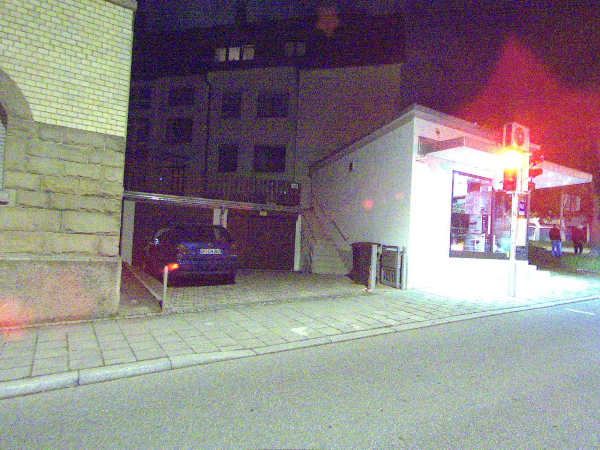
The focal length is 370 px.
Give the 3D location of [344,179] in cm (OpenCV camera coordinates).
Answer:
(156, -154, 1291)

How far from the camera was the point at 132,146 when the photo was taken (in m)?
19.8

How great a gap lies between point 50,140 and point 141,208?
6946 mm

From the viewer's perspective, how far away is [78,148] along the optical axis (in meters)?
5.25

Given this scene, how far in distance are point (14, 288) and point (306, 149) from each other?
1408cm

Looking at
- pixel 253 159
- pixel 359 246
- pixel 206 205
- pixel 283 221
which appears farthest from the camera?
pixel 253 159

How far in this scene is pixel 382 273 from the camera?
995cm

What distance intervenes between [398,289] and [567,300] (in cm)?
363

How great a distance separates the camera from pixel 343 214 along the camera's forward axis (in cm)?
1286

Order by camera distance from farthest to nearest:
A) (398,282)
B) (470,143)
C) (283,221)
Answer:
(283,221)
(398,282)
(470,143)

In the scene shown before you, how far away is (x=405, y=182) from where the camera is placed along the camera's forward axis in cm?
920

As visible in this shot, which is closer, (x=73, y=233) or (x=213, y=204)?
(x=73, y=233)

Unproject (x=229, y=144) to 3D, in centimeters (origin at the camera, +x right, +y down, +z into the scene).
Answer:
(-367, -401, 1918)

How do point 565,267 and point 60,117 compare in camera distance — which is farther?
point 565,267

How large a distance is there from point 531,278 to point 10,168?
1245 centimetres

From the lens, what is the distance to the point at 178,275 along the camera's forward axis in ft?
31.1

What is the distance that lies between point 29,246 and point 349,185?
30.8 feet

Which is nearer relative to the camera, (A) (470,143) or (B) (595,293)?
(A) (470,143)

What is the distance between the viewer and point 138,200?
11785mm

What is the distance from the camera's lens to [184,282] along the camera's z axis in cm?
840

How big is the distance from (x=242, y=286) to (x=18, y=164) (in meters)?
4.68

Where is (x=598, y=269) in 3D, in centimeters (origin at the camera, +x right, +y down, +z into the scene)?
(1078, 156, 1373)

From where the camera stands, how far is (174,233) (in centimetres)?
799
